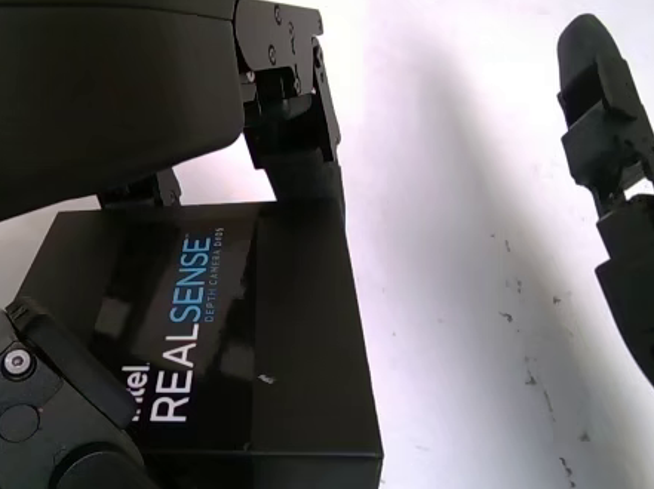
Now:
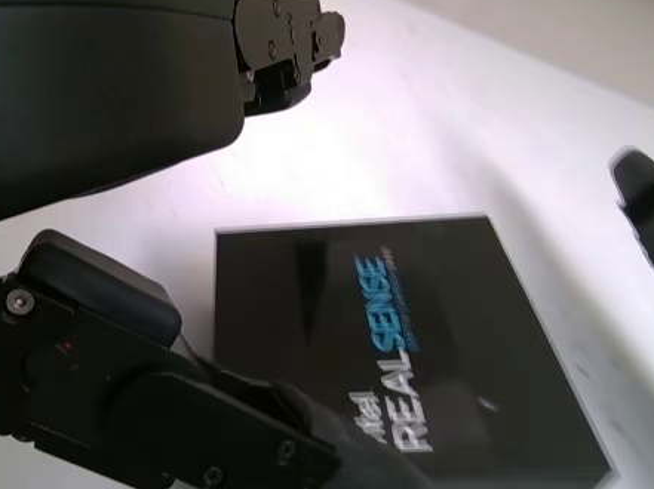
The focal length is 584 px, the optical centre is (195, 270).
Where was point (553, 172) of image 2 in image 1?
[540, 50]
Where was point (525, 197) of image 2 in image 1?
[489, 93]
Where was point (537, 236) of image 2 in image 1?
[493, 144]
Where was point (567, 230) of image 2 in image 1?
[539, 128]
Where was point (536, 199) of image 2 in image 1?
[504, 93]
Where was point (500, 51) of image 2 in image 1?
out of view
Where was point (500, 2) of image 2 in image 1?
out of view
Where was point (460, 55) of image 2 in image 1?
out of view
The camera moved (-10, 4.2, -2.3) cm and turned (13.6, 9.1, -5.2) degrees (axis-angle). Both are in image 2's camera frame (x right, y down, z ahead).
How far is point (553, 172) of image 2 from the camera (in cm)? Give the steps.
Match in image 1: (540, 50)
Lens distortion: small
Without the rotation = (540, 50) rotated by (-13.6, -9.1, 5.2) degrees = (421, 232)
Shift in x = 421 - 553 = -132 px
Pixels from centre = 421 - 195 = 226 px
Depth = (focal length * move right - pixels from centre * move ahead) / shift = (584 * (-10) - 226 * (-2.3)) / (-132) = (-5840 - (-519.8)) / (-132) = -5320.2 / (-132) = 40.3 cm
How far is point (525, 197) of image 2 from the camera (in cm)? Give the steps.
Match in image 1: (489, 93)
Lens distortion: small
Without the rotation = (489, 93) rotated by (-13.6, -9.1, 5.2) degrees = (379, 264)
Shift in x = 379 - 525 = -146 px
Pixels from centre = 379 - 195 = 184 px
Depth = (focal length * move right - pixels from centre * move ahead) / shift = (584 * (-10) - 184 * (-2.3)) / (-146) = (-5840 - (-423.2)) / (-146) = -5416.8 / (-146) = 37.1 cm
